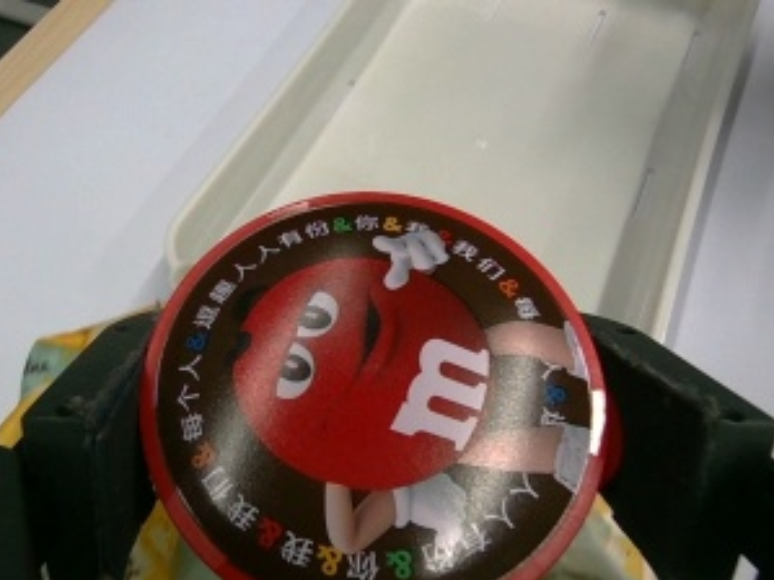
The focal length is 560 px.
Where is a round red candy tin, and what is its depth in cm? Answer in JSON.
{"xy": [374, 394], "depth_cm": 7.3}
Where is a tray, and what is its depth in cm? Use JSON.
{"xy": [526, 110], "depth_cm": 32.2}
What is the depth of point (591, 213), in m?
0.287
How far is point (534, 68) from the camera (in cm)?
33.7
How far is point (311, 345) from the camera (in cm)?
7.6
